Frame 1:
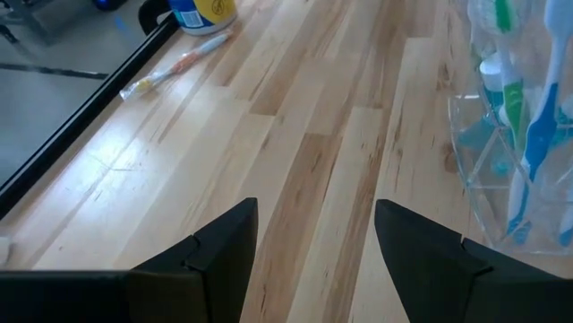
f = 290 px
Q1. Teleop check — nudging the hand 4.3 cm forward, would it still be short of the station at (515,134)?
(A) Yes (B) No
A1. A

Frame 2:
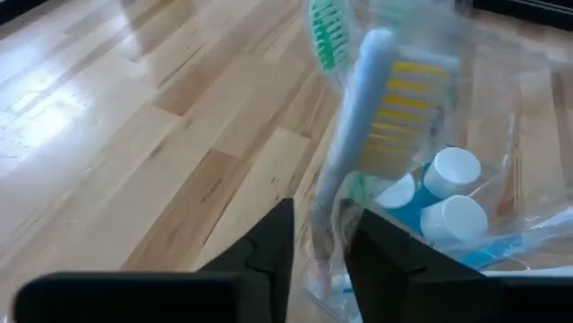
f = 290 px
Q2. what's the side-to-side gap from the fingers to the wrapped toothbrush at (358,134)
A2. right by 0.7 cm

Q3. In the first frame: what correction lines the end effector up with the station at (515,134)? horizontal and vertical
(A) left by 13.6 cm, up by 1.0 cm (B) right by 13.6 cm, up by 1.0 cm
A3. B

